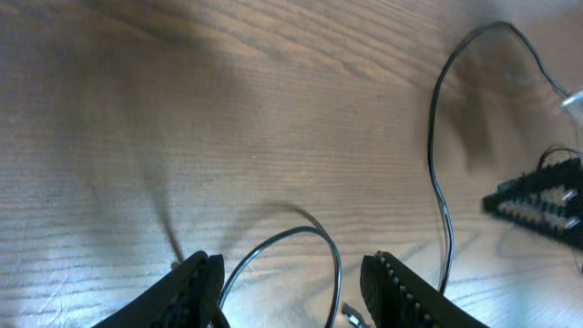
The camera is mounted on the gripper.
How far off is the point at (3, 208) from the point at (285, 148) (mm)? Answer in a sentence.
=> A string stretched from the point at (285, 148) to the point at (3, 208) would measure 187 millimeters.
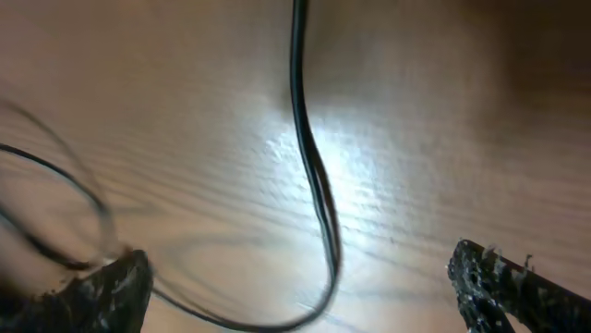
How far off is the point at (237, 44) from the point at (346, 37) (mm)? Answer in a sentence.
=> A string stretched from the point at (346, 37) to the point at (237, 44) would measure 47 millimeters.
